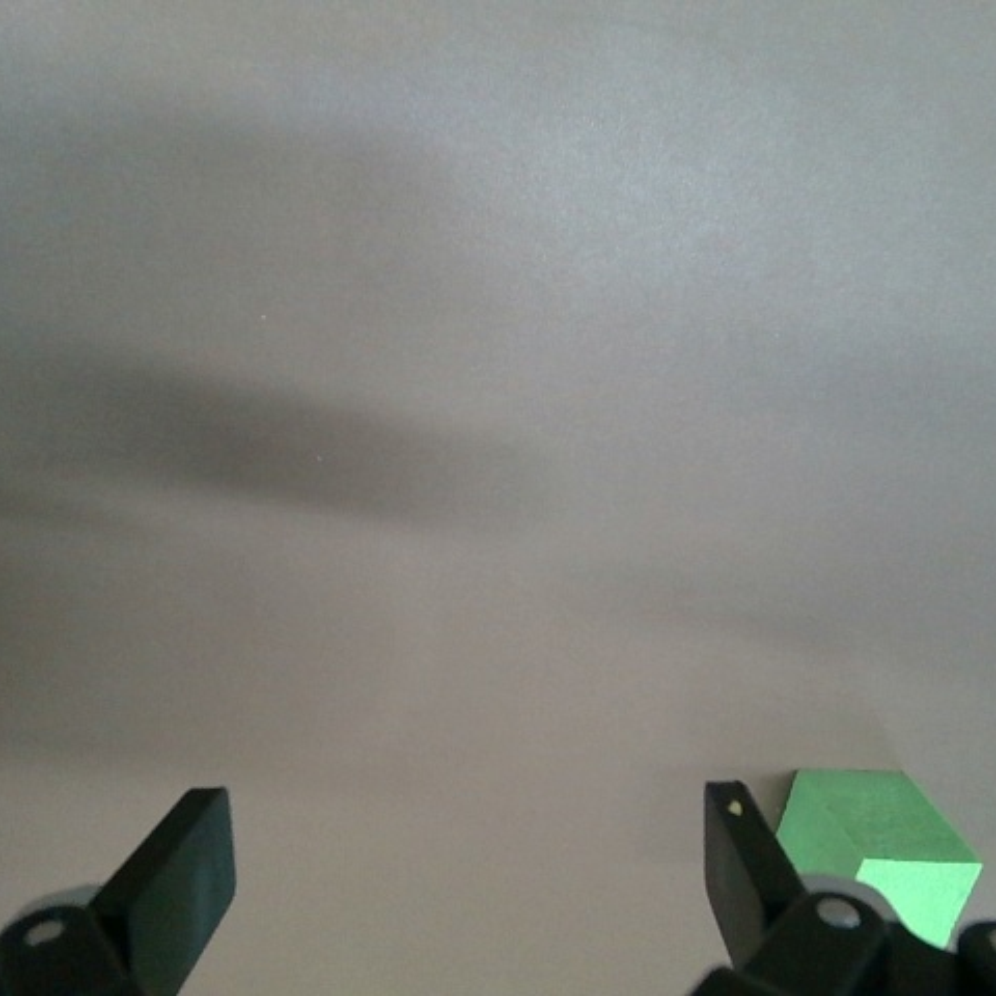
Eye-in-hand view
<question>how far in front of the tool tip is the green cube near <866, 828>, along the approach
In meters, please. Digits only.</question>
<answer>0.182</answer>
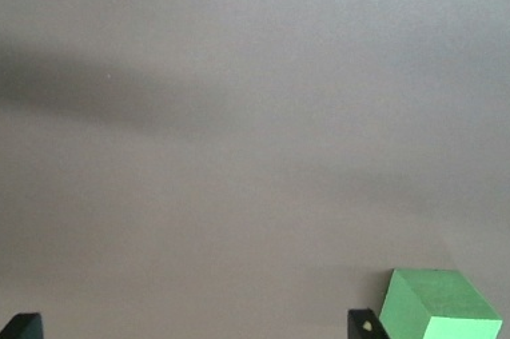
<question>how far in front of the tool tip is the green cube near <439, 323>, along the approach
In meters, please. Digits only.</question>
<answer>0.195</answer>
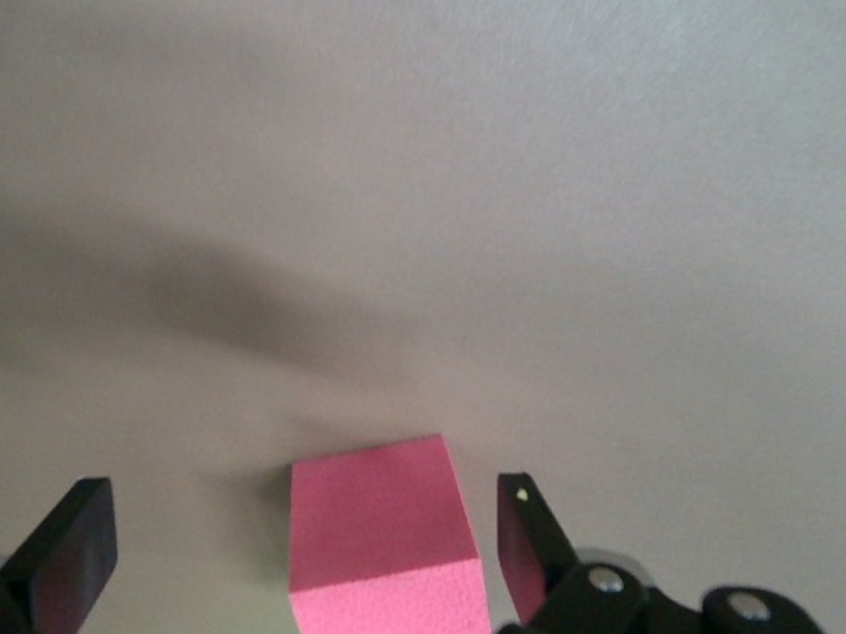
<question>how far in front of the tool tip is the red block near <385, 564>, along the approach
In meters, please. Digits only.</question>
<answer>0.025</answer>
